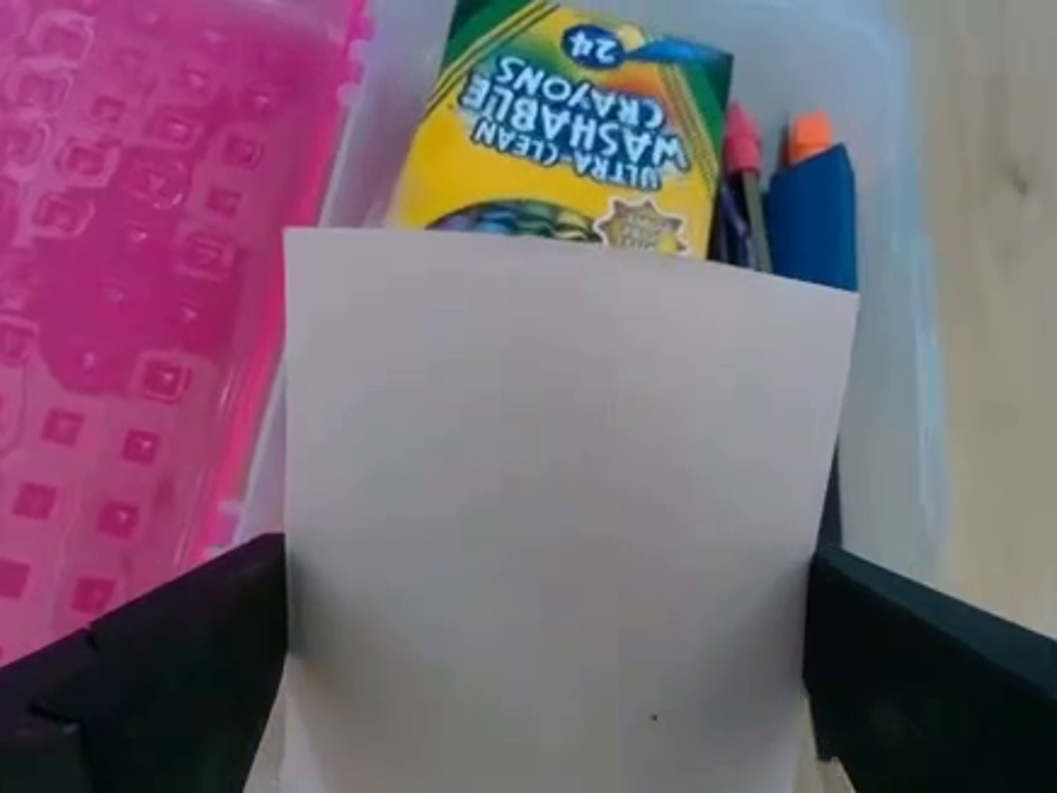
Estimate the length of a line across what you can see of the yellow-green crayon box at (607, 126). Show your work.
Actual span: about 7.1 cm
Opposite edges: (426, 108), (723, 139)
Apparent span = sqrt((723 - 426)^2 + (139 - 108)^2) = 299 px
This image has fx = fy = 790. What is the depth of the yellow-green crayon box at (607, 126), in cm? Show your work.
Distance = focal length * actual span / apparent span = 790 * 7.1 / 299 = 18.8 cm
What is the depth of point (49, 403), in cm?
17.6
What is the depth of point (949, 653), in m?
0.074
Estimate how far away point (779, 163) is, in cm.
21.6
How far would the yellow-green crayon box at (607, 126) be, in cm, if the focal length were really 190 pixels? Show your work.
Distance = focal length * actual span / apparent span = 190 * 7.1 / 299 = 4.5 cm
